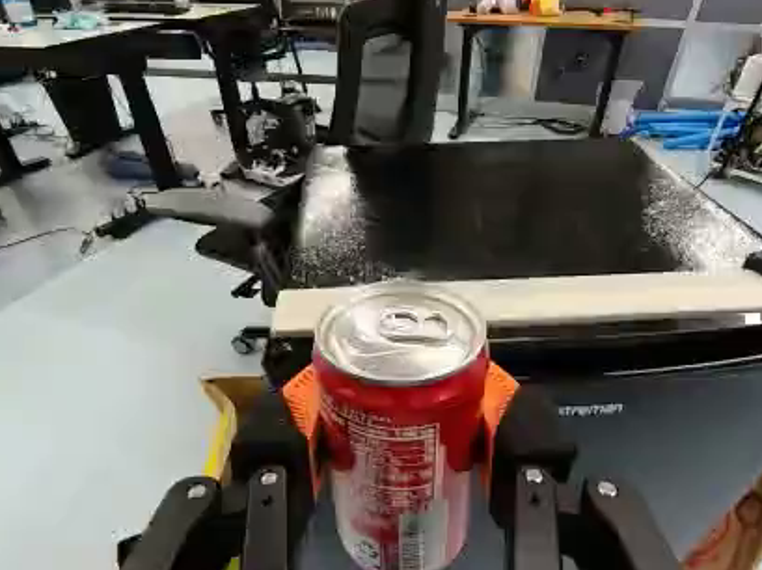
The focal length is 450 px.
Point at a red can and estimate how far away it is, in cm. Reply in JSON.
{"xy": [403, 349], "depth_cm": 14.0}
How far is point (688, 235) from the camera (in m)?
0.44
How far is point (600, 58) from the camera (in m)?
2.90
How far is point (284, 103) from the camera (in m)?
2.30
